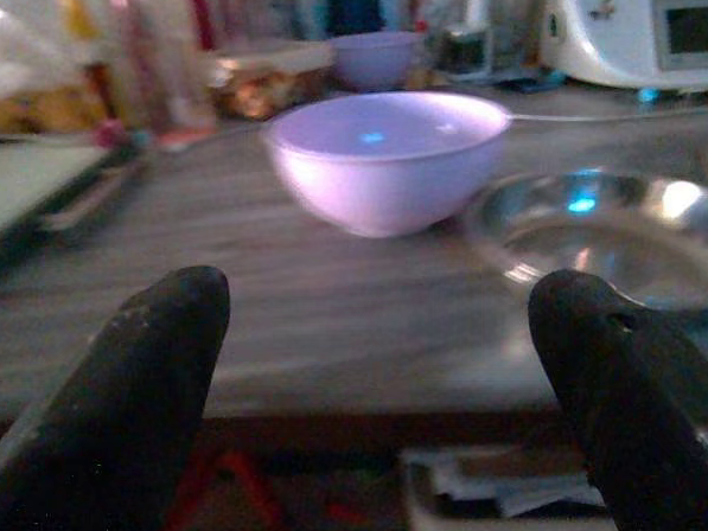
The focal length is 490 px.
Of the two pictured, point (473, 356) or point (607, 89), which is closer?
point (473, 356)

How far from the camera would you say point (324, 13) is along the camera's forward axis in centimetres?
66.1

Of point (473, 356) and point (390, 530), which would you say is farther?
point (390, 530)

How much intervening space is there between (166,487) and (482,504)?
0.639 metres

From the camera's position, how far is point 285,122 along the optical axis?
293 millimetres

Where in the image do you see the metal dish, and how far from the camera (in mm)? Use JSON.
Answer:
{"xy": [610, 225], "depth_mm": 252}

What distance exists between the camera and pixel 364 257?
0.264m

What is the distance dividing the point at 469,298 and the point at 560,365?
0.464 ft

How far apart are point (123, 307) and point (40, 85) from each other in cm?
49.4

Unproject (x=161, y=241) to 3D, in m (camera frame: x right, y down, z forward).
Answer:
(-0.120, -0.015, 0.299)

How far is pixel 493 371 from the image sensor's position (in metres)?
0.189

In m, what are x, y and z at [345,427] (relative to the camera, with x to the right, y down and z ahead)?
(-0.003, 0.063, 0.186)

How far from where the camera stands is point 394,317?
0.220m

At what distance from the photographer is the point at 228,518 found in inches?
32.94

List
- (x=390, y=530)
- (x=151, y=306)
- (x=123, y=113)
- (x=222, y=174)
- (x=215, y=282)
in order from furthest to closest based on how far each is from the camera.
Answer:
(x=390, y=530) → (x=123, y=113) → (x=222, y=174) → (x=215, y=282) → (x=151, y=306)

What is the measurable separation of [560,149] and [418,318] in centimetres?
25.2

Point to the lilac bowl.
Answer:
(384, 155)

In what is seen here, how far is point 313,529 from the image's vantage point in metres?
0.842

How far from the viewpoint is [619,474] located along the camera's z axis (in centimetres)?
6.9
